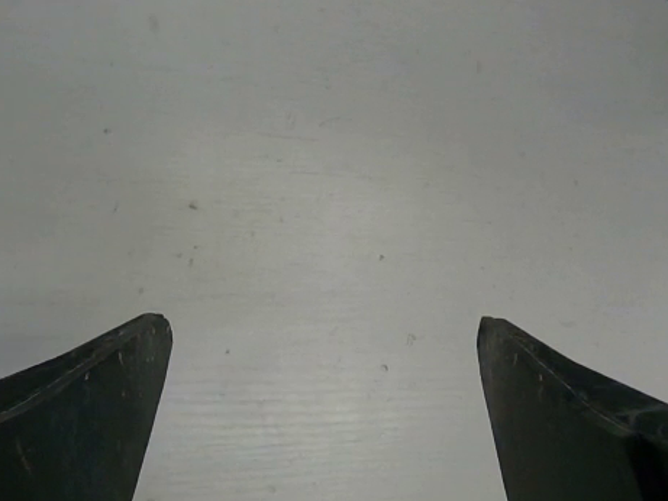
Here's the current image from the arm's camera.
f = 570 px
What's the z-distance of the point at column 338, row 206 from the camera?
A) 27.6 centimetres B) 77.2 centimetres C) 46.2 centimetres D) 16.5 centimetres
A) 27.6 centimetres
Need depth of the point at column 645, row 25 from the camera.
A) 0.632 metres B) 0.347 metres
B) 0.347 metres
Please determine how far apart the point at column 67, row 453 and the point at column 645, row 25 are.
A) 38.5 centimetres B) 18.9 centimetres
A) 38.5 centimetres
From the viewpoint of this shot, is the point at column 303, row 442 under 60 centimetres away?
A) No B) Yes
B) Yes
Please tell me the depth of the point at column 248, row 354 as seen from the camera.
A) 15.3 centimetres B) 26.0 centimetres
B) 26.0 centimetres
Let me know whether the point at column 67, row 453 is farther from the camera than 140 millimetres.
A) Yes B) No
B) No
